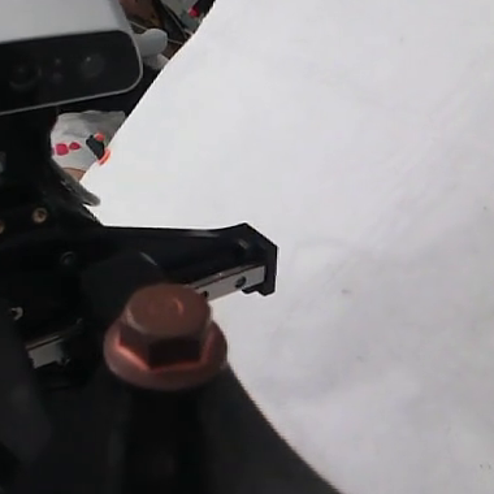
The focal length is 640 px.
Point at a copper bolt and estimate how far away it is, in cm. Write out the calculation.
Pixel: (164, 345)
Edge pixels: (105, 337), (224, 337)
Size in pixels = 224 - 105 = 119 px
Real size ~ 2.0 cm
Distance = focal length * real size / size in pixels = 640 * 2.0 / 119 = 10.8 cm
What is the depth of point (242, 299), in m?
0.419
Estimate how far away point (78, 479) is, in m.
0.077
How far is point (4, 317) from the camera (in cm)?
14.6
